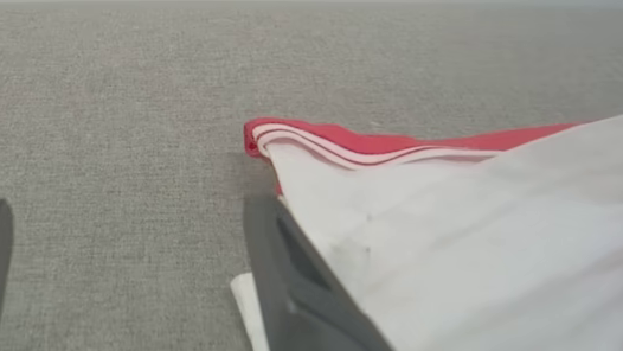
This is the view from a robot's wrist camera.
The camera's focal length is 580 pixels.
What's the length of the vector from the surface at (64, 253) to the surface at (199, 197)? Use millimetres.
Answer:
59 millimeters
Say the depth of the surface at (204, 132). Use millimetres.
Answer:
268 millimeters
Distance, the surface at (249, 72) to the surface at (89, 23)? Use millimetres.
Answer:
129 millimeters
